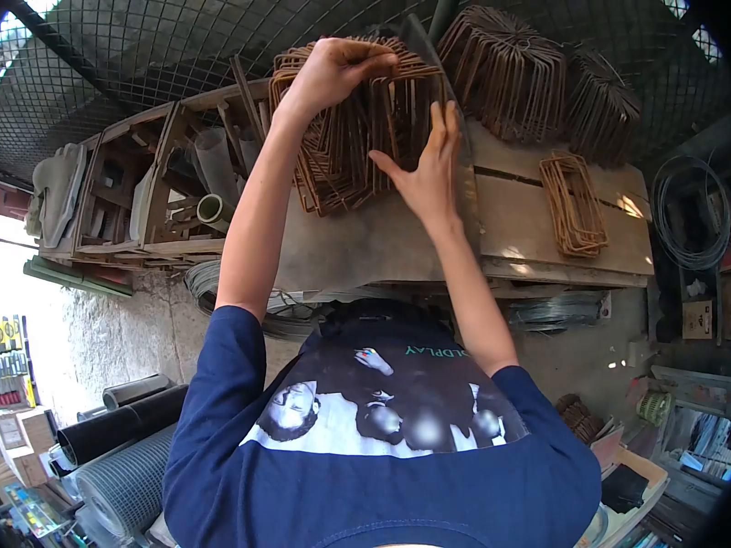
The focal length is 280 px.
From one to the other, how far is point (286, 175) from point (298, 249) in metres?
0.20

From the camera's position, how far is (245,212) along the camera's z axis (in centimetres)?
27.6

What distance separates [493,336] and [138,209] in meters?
1.49

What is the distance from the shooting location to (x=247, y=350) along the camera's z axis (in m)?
0.25

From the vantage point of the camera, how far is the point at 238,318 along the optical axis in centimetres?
27.1

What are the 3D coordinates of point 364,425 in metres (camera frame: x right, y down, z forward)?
(0.001, 0.128, 0.213)

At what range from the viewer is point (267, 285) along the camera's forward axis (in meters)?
0.32

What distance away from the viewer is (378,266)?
0.45 metres

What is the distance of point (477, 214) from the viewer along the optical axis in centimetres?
47.4

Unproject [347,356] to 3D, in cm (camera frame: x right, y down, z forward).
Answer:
(-2.1, 10.2, 33.8)

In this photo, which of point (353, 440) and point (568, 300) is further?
point (568, 300)

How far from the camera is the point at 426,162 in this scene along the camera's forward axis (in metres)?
0.33

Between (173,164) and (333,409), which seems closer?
(333,409)

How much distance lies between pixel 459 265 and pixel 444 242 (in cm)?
3.8

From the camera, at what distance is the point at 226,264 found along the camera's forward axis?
0.28 m

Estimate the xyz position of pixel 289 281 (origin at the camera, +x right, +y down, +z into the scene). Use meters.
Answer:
(-0.129, 0.013, 0.469)

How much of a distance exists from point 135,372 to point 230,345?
6.805 ft

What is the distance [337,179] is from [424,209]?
0.582 feet

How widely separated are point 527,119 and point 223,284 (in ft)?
1.97

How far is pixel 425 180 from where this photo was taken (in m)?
0.34

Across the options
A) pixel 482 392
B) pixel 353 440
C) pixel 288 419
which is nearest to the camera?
pixel 353 440

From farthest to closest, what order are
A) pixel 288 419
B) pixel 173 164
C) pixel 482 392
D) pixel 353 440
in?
pixel 173 164 > pixel 482 392 > pixel 288 419 > pixel 353 440
